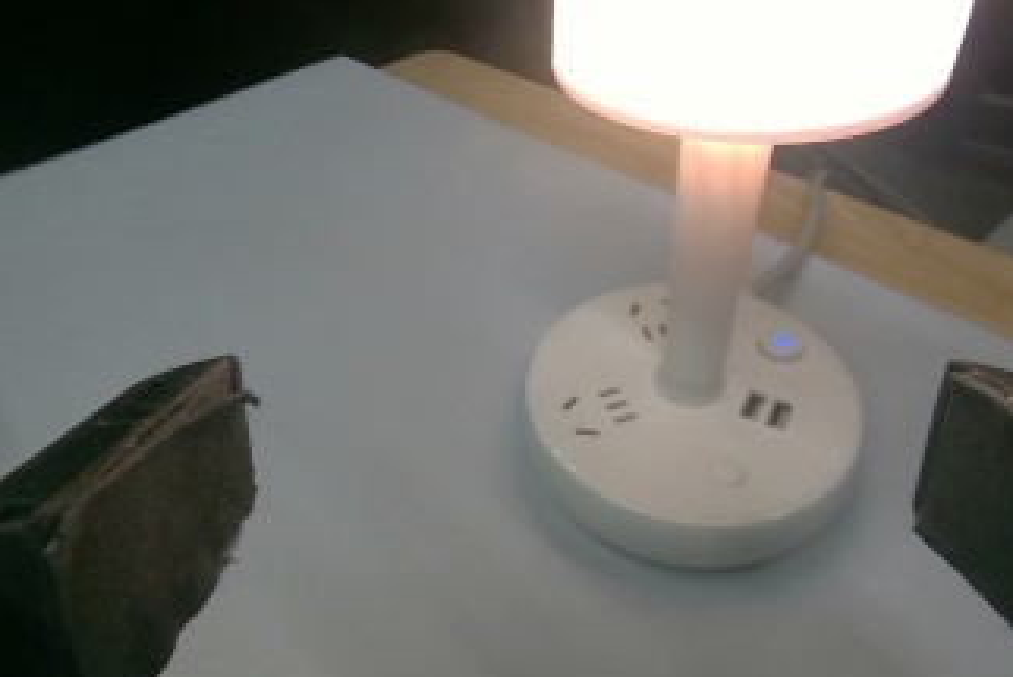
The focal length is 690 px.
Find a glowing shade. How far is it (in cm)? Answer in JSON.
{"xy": [775, 55], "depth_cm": 12.9}
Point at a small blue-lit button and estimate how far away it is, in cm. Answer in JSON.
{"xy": [778, 344], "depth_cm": 24.9}
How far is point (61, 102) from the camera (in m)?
0.456
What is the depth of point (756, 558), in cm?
21.0
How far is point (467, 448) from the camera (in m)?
0.261
